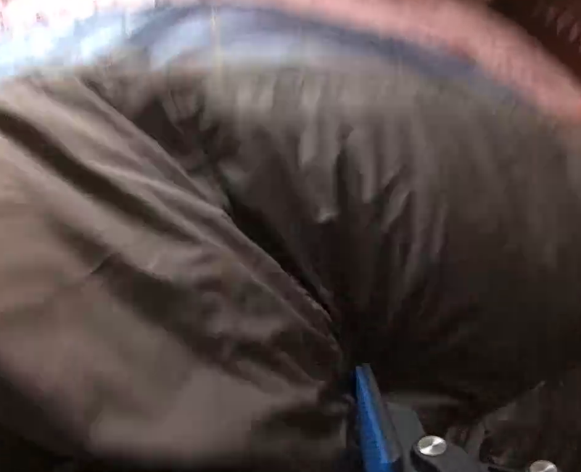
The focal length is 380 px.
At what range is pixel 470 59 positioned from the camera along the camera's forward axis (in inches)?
30.20

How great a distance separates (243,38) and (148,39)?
14.6cm

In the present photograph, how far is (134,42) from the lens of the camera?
18.40 inches

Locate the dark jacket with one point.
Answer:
(238, 232)

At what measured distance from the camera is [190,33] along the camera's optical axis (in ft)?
1.703

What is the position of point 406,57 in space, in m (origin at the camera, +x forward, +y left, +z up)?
(0.639, -0.214, 0.343)

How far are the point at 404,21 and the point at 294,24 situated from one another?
1.231ft

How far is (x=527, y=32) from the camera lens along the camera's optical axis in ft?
4.210

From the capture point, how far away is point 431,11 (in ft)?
3.269

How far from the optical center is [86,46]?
450 millimetres

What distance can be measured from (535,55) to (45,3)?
155.3 cm

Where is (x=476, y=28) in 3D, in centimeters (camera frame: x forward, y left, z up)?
(104.1, -61.6, 73.1)

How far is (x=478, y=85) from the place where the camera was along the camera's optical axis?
66.4 centimetres

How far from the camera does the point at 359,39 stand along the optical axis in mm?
645
